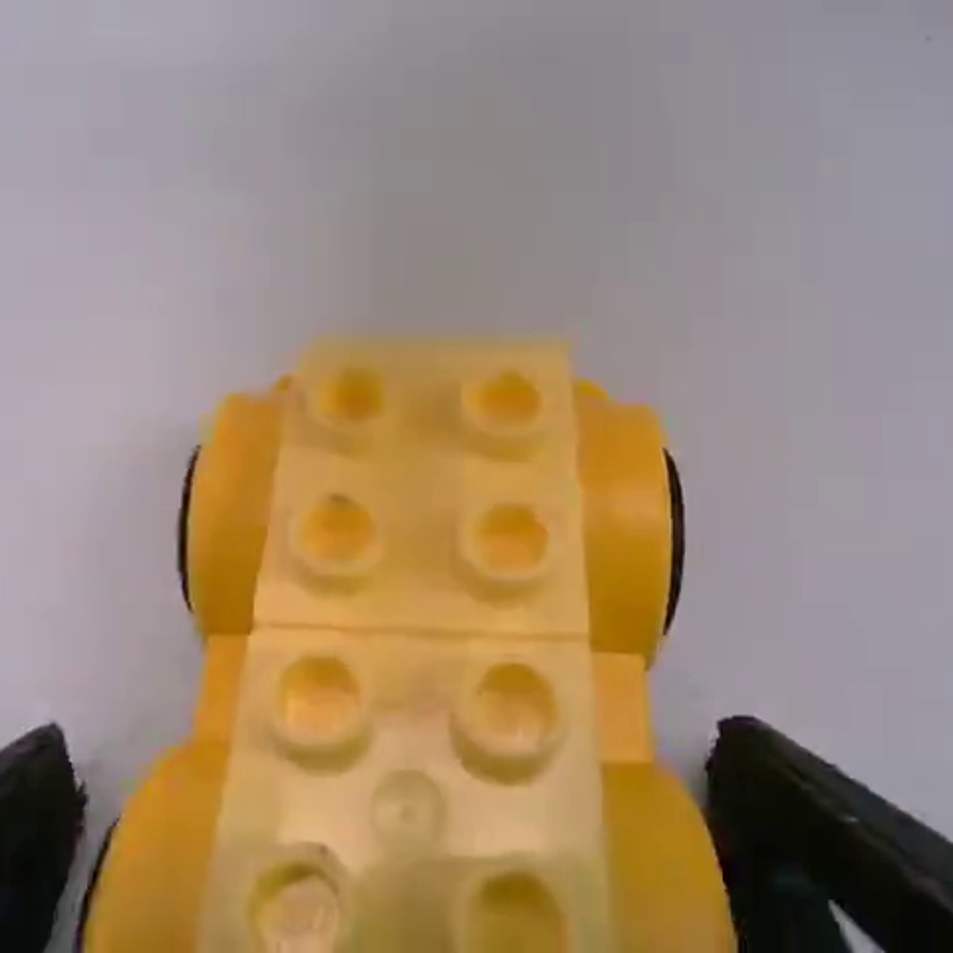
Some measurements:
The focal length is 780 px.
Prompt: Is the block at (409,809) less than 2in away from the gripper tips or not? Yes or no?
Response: Yes.

